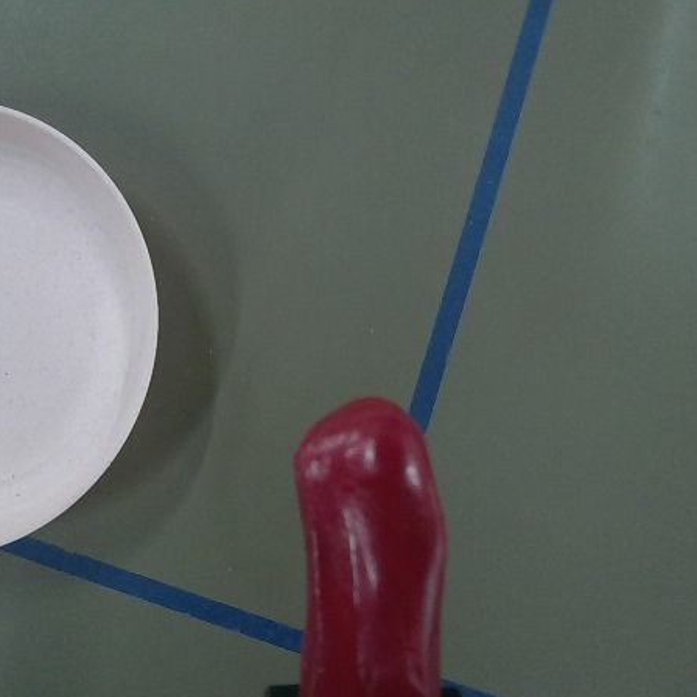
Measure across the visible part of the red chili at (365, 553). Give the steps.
True size: about 2.8 cm
Endpoints: (307, 555), (446, 551)
Size in pixels = sqrt((446 - 307)^2 + (555 - 551)^2) = 139 px
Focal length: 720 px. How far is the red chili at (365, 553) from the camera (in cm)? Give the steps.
Distance from the camera = focal length * true size / size in pixels = 720 * 2.8 / 139 = 14.5 cm
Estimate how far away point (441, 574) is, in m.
0.146
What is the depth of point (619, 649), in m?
0.305
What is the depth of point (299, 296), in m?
0.328
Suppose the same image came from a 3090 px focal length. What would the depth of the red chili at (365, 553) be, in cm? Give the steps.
Distance from the camera = focal length * true size / size in pixels = 3090 * 2.8 / 139 = 62.2 cm
